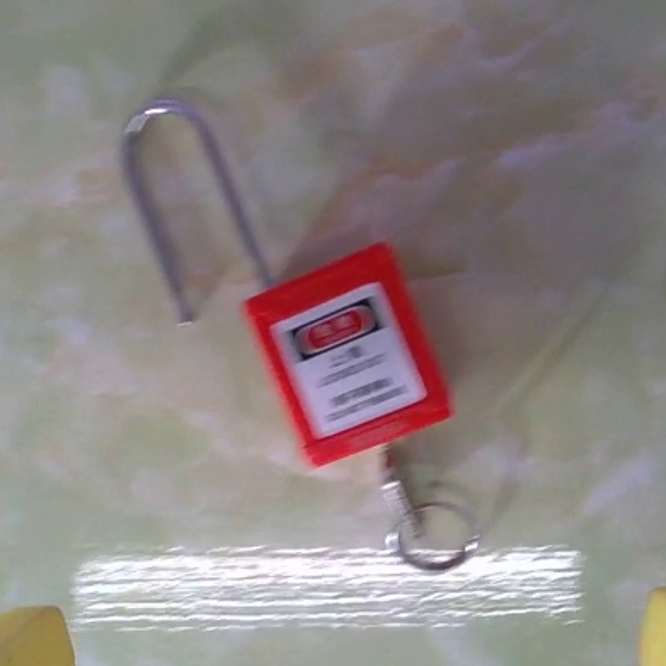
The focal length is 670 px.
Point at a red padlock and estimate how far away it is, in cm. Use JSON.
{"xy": [348, 355], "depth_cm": 16.0}
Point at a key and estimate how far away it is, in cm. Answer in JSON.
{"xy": [424, 522], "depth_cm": 18.4}
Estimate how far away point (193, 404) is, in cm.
18.8
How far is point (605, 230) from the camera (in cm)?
16.7
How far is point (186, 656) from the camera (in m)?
0.20
